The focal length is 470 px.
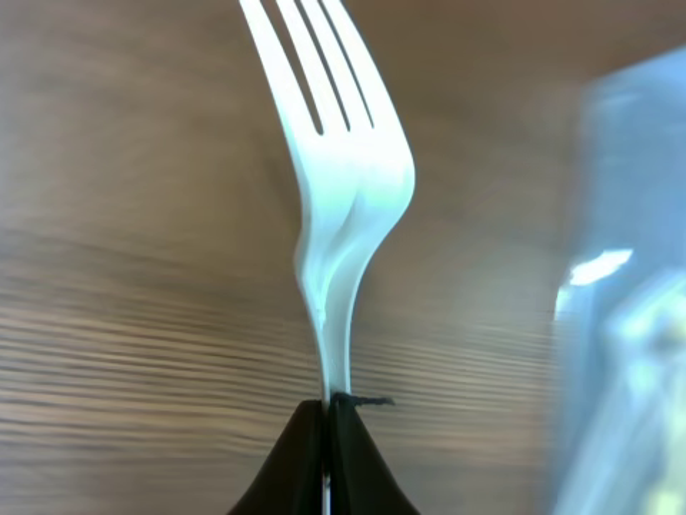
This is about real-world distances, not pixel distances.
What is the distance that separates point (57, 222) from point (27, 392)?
0.159 ft

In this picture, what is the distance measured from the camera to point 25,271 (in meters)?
0.125

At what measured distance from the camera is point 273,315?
0.159 meters

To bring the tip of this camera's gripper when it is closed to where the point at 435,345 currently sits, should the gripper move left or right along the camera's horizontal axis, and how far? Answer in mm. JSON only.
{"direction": "right", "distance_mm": 42}

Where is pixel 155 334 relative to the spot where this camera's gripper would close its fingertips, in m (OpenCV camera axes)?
(-0.054, -0.010, 0.046)

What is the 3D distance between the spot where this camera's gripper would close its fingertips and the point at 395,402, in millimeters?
95

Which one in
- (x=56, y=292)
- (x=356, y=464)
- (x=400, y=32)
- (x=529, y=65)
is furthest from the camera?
(x=529, y=65)

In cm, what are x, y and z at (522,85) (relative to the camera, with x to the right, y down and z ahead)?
(8.0, -7.7, 21.0)

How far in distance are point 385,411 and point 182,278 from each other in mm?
94

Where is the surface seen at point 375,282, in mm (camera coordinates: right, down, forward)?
(12, 10, 178)

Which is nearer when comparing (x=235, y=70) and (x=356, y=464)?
(x=356, y=464)

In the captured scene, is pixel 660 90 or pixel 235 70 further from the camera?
pixel 660 90

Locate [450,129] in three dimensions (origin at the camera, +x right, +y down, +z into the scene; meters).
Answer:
(0.044, -0.053, 0.192)

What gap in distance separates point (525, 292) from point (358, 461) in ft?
0.557

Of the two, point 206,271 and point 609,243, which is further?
point 609,243

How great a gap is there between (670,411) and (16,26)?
353 millimetres

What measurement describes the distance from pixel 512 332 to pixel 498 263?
3.3cm

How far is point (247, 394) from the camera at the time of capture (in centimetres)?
15.6

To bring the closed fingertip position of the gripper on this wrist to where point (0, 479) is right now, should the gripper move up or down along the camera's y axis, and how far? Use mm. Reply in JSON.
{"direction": "down", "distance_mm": 28}

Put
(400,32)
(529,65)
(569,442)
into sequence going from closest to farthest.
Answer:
(400,32) → (529,65) → (569,442)

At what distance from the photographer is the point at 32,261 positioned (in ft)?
0.413

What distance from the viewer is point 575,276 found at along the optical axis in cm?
23.1

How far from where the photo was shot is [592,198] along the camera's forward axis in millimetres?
235

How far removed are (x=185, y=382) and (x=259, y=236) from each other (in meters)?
0.053

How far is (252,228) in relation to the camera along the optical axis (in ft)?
0.507

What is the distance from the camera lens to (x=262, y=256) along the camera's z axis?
6.17 inches

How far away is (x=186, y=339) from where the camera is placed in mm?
146
